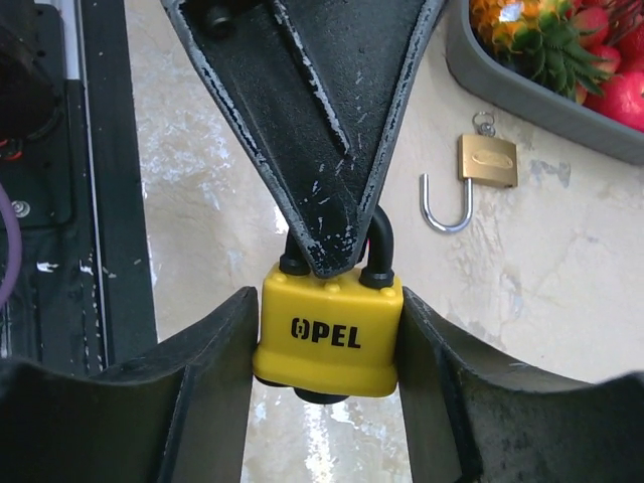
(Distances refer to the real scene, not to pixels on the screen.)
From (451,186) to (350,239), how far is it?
13.03 inches

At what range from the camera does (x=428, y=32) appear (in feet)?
0.31

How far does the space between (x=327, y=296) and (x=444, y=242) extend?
0.989 feet

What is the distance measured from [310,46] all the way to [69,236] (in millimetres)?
298

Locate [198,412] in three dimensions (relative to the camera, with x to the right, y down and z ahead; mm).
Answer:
(-26, 32, 77)

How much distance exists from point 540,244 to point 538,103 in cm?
14.9

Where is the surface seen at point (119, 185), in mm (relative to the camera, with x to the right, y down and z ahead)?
(-180, -53, 336)

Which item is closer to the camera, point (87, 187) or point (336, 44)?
point (336, 44)

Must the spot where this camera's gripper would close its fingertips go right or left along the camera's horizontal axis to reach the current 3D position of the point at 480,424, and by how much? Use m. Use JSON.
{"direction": "right", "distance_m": 0.026}

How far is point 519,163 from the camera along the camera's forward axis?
44.4 centimetres

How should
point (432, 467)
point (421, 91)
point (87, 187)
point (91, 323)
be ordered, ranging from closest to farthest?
point (432, 467), point (91, 323), point (87, 187), point (421, 91)

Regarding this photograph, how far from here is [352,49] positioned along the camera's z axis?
0.328 ft

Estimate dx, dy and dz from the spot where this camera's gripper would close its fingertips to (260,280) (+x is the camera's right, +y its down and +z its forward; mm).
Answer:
(-60, 11, 198)

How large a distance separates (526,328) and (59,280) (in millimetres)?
428

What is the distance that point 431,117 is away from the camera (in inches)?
16.83

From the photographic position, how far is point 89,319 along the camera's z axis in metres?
0.31

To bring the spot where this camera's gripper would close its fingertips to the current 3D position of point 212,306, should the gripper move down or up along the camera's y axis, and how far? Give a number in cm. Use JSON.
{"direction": "down", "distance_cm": 3.2}

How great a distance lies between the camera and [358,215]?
112mm

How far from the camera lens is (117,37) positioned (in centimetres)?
36.2

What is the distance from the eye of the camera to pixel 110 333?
311mm

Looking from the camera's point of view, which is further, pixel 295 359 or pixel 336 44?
pixel 295 359

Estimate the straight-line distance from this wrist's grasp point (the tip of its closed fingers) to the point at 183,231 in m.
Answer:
0.23

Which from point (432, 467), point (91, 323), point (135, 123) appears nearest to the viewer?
point (432, 467)

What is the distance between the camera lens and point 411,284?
1.252ft

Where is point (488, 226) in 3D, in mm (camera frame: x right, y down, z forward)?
(167, -22, 417)

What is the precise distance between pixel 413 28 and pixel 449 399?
87 millimetres

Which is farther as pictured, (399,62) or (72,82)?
(72,82)
